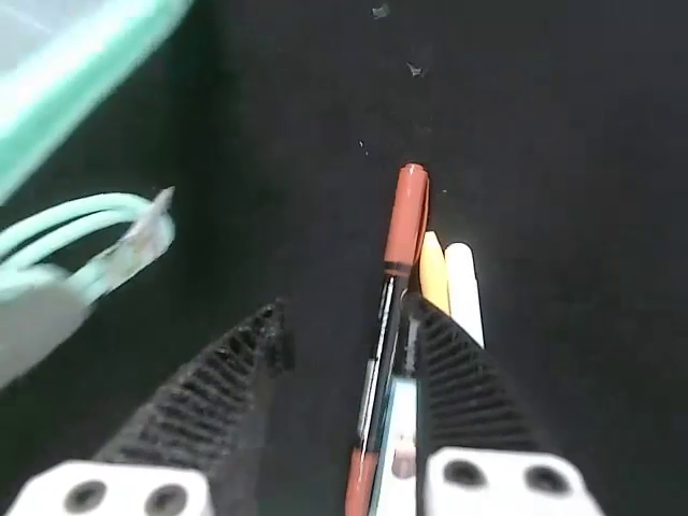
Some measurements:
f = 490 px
farther object (the spot at pixel (216, 456) | the yellow pen at (432, 274)) ... The yellow pen at (432, 274).
the red pen at (405, 230)–the spot at pixel (65, 356) distance ... 6 inches.
range the white pen at (462, 284) to the spot at pixel (345, 56) ... 4 inches.
3D dist the yellow pen at (432, 274) to the spot at pixel (216, 456) ... 5 inches.
depth at the white pen at (462, 284) ... 8 inches.
the spot at pixel (439, 71) → the spot at pixel (211, 358) length ... 6 inches.
